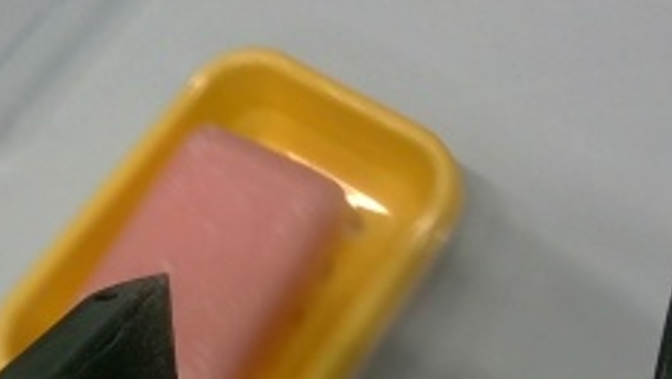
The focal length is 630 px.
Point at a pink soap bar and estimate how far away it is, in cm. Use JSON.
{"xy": [234, 225], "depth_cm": 17.3}
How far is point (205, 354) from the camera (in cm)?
16.2
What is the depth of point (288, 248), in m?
0.17
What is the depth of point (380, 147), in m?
0.19
